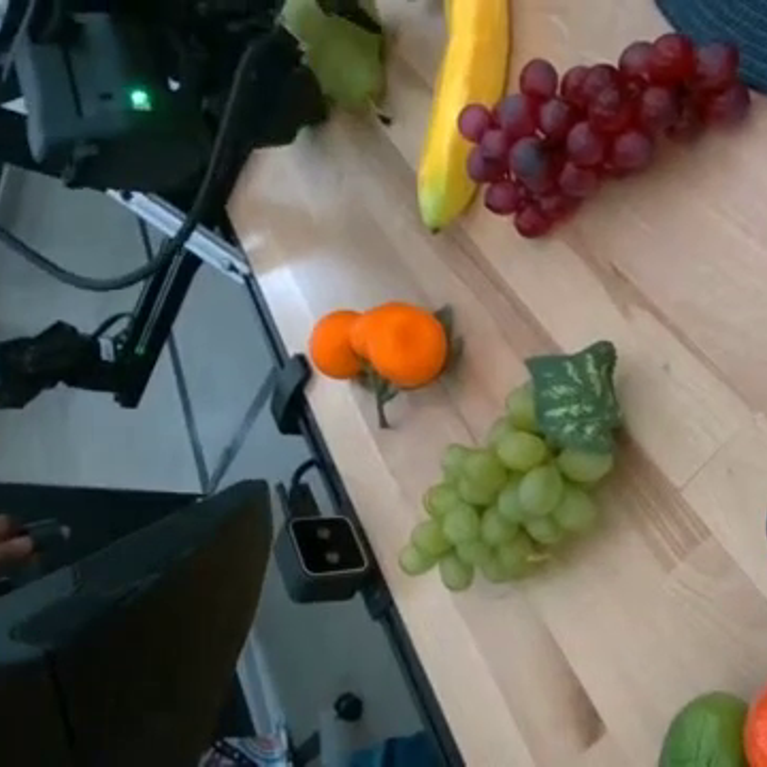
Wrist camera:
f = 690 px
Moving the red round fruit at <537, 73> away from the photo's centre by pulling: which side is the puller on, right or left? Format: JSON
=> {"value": "right"}
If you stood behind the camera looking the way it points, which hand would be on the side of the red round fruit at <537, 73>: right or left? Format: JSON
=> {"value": "right"}
